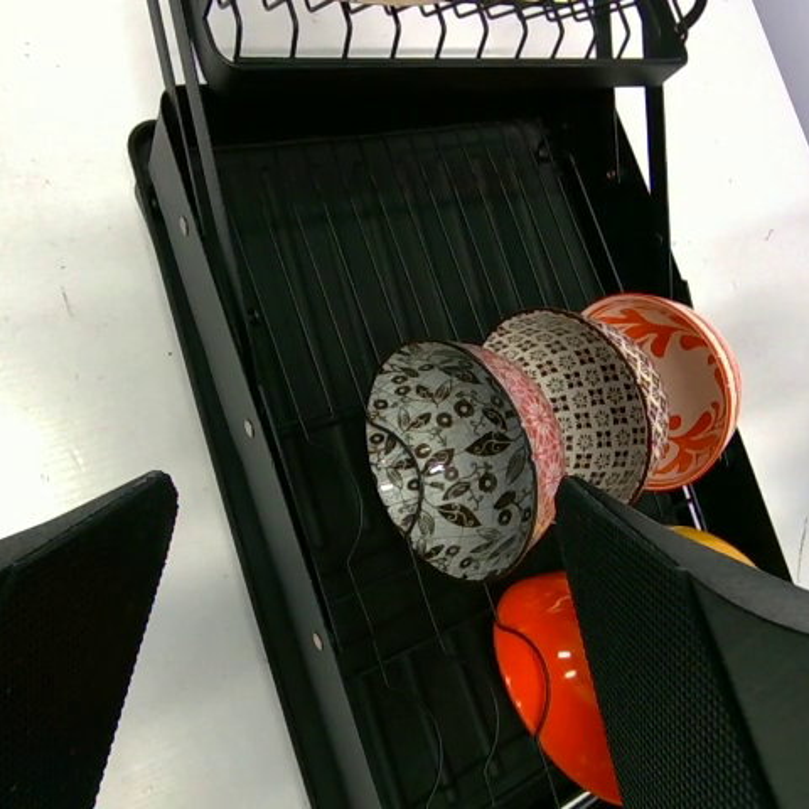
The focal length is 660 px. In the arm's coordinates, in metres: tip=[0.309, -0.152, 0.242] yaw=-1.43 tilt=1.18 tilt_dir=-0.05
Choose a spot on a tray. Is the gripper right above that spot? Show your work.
Tray: pixel (363, 231)
Spot straight below the gripper: (197, 538)
Offset right in the image: about 0.077 m
Offset up in the image: about 0.183 m
Image right, in the arm's axes = (cos(yaw), sin(yaw)) = (cos(-1.43), sin(-1.43)) = (0.140, -0.990)
Image up, in the arm's axes = (-sin(yaw), cos(yaw)) = (0.990, 0.140)
Move = offset right * image right + offset up * image up = 0.077 * (0.140, -0.990) + 0.183 * (0.990, 0.140) = (0.192, -0.051) m
New position = tip + move = (0.309, -0.152) + (0.192, -0.051) = (0.501, -0.203) m
Length of the move = sqrt(0.192^2 + (-0.051)^2) = 0.199 m
Lined up (within 0.02 m)? 0.199 >= 0.02, so no
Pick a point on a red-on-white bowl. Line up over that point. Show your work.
Red-on-white bowl: pixel (688, 353)
Spot straight below the gripper: (197, 538)
Offset right in the image: about 0.252 m
Offset up in the image: about 0.109 m
Image right, in the arm's axes = (cos(yaw), sin(yaw)) = (cos(-1.43), sin(-1.43)) = (0.140, -0.990)
Image up, in the arm's axes = (-sin(yaw), cos(yaw)) = (0.990, 0.140)
Move = offset right * image right + offset up * image up = 0.252 * (0.140, -0.990) + 0.109 * (0.990, 0.140) = (0.143, -0.234) m
New position = tip + move = (0.309, -0.152) + (0.143, -0.234) = (0.452, -0.386) m
Length of the move = sqrt(0.143^2 + (-0.234)^2) = 0.274 m
Lined up before moving (within 0.02 m)? 0.274 >= 0.02, so no
